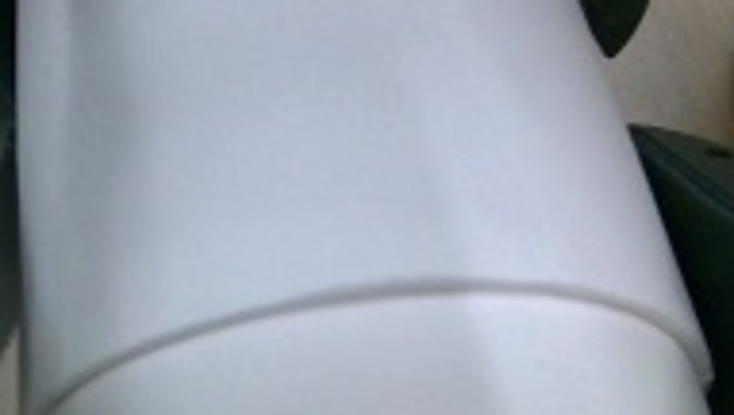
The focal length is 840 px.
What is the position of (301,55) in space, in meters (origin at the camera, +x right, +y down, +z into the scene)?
(-0.005, -0.012, 0.064)

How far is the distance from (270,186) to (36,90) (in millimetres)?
29

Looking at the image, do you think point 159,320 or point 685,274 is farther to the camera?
point 685,274

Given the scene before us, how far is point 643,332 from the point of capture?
0.217ft

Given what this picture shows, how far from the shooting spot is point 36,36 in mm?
76

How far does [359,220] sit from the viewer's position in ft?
0.195

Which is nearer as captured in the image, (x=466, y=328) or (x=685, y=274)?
(x=466, y=328)

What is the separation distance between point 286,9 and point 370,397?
3.0 centimetres

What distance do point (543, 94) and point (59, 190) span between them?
4.1cm

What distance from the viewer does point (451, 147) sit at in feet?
0.209

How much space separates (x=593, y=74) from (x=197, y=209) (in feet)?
0.127

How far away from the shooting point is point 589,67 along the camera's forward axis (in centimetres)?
7.7

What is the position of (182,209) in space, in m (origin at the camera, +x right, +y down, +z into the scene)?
(-0.014, 0.000, 0.060)

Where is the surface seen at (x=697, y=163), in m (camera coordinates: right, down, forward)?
(0.030, -0.004, 0.083)

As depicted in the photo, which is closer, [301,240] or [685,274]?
[301,240]

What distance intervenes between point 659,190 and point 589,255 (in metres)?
0.024

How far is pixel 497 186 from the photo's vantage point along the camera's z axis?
63 millimetres

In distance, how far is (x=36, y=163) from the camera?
0.071 metres

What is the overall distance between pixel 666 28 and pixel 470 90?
13.6 centimetres

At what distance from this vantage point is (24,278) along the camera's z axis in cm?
6.9

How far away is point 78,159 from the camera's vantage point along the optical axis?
67mm
